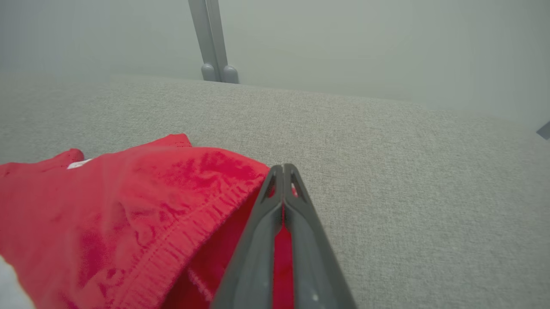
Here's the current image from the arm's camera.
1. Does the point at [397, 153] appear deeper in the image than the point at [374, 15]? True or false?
False
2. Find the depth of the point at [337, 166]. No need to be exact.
0.21 m
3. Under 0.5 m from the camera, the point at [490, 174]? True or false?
True
